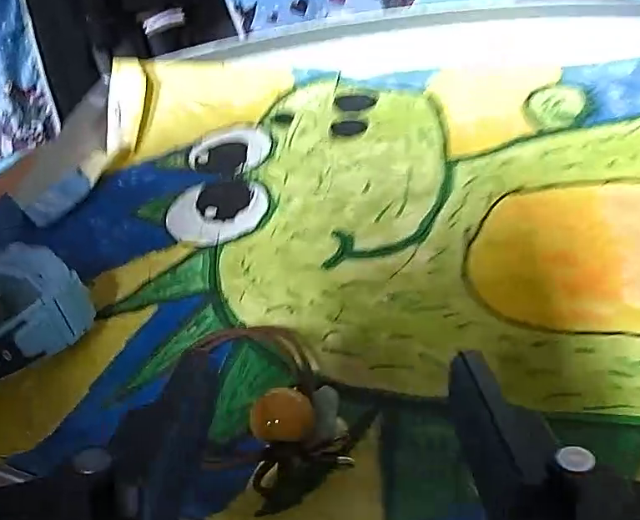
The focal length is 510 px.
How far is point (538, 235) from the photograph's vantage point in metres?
0.180

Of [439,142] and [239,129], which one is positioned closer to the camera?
[439,142]

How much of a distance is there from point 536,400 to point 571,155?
0.114 metres

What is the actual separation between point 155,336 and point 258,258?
0.173ft

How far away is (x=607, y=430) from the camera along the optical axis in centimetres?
12.7

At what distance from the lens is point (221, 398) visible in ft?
0.559

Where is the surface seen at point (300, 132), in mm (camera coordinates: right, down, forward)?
(-10, -65, 258)

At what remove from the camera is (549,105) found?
0.223 metres

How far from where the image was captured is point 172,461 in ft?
0.277

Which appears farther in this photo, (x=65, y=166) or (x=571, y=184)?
(x=65, y=166)

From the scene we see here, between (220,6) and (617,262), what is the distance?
94.4 cm

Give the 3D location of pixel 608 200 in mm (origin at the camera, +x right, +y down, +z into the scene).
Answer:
(115, -22, 181)

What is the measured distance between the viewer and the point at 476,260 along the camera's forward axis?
18.1cm

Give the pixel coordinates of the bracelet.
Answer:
(287, 420)

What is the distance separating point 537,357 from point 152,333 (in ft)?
0.472

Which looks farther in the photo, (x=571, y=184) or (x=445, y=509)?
(x=571, y=184)

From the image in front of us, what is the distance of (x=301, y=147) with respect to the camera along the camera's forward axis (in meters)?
0.249

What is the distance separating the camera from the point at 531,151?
0.682 ft
